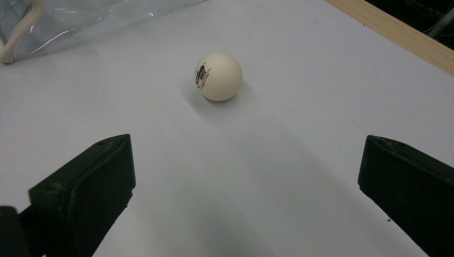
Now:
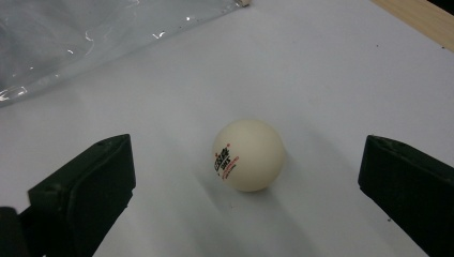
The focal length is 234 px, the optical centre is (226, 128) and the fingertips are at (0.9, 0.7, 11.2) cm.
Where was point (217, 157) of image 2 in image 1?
[197, 73]
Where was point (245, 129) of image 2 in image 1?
[216, 55]
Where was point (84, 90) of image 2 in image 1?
[100, 46]
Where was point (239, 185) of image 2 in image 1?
[212, 91]
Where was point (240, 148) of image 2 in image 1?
[212, 64]
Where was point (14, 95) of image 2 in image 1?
[49, 49]
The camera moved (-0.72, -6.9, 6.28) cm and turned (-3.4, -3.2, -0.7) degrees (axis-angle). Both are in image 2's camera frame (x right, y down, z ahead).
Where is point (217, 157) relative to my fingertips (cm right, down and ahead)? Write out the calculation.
In image 1: (197, 73)
Lens distortion: small
Corrected for the turn = (197, 73) rotated by (3.4, 3.2, 0.7) degrees = (211, 58)
Parallax in y = 58 − 157 = -99 px
Pixels from centre = 58 − 128 = -70 px
Depth = (focal length × move down − pixels from centre × move ahead) ÷ parallax = (234 × (-6.9) − (-70) × 6.28) ÷ (-99) = (-1614.6 − (-439.6)) ÷ (-99) = -1175 ÷ (-99) = 11.9 cm
Right of the camera = (x − centre x) × depth ÷ focal length = (217 − 226) × 11.9 ÷ 234 = -0.5 cm
Down from the camera = (y − centre y) × depth ÷ focal length = (157 − 128) × 11.9 ÷ 234 = 1.5 cm
From the fingertips = (right, down, depth) − fingertips = (-0.5, 1.5, 11.9) − (0.9, 0.7, 11.2) = (-1.4, 0.8, 0.7) cm
Is that point where the fingertips would close? yes
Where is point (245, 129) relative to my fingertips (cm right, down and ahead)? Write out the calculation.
In image 1: (216, 55)
Lens distortion: small
Corrected for the turn = (216, 55) rotated by (3.4, 3.2, 0.7) degrees = (230, 39)
Parallax in y = 39 − 129 = -90 px
Pixels from centre = 39 − 128 = -89 px
Depth = (focal length × move down − pixels from centre × move ahead) ÷ parallax = (234 × (-6.9) − (-89) × 6.28) ÷ (-90) = (-1614.6 − (-558.92)) ÷ (-90) = -1055.68 ÷ (-90) = 11.7 cm
Right of the camera = (x − centre x) × depth ÷ focal length = (245 − 226) × 11.7 ÷ 234 = 0.9 cm
Down from the camera = (y − centre y) × depth ÷ focal length = (129 − 128) × 11.7 ÷ 234 = 0.0 cm
From the fingertips = (right, down, depth) − fingertips = (0.9, 0.0, 11.7) − (0.9, 0.7, 11.2) = (0.0, -0.7, 0.5) cm
Is that point where the fingertips would close? maybe
